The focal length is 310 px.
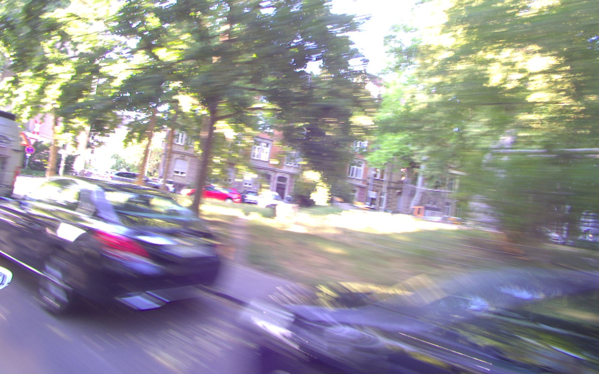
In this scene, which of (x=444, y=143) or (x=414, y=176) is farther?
(x=414, y=176)

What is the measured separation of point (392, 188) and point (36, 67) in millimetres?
41949

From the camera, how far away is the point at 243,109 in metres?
5.88

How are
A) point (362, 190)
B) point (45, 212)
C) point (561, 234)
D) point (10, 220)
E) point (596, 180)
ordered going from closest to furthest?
1. point (596, 180)
2. point (45, 212)
3. point (10, 220)
4. point (561, 234)
5. point (362, 190)

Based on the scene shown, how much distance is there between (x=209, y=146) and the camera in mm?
9785

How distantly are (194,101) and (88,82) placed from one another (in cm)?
545

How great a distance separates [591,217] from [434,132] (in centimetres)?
309

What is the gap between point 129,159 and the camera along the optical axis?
75440mm

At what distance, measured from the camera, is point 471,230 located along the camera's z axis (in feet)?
30.2

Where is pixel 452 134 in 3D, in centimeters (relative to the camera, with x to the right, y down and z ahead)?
(306, -120, 623)

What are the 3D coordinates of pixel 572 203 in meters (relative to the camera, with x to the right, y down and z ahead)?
(5.66, 0.16, 6.41)

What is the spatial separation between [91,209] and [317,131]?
4.85 metres

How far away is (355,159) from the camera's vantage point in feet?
120

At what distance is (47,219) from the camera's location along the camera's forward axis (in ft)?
11.4

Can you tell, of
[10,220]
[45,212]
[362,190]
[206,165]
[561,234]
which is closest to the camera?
[45,212]

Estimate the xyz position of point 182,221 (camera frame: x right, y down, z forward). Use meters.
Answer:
(-1.51, 0.33, 3.95)

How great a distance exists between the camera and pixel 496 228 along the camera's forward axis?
24.7 feet

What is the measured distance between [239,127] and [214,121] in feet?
13.9

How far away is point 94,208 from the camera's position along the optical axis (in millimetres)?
3414

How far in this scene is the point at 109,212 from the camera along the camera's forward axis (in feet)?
10.9

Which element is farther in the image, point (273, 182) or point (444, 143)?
point (273, 182)

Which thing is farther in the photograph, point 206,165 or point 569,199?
point 206,165

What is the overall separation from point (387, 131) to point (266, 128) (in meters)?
27.9
